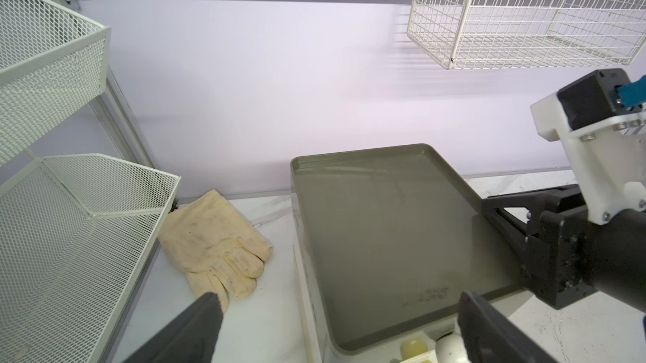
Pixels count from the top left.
Right now, the beige cloth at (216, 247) is forty-three centimetres from the gripper tips.
